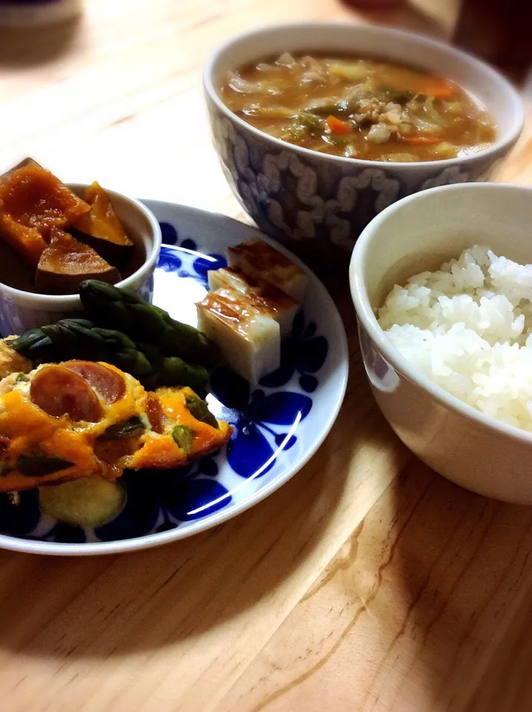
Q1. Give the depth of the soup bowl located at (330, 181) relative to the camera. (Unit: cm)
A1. 36.1 centimeters

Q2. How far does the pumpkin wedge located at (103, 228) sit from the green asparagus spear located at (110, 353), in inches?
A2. 2.2 inches

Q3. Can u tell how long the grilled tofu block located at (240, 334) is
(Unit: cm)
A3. 3.7 centimeters

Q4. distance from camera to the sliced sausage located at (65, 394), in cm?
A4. 31.4 centimeters

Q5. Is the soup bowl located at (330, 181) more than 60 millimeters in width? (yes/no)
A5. yes

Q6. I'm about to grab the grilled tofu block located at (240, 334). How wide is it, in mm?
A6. 21 millimeters

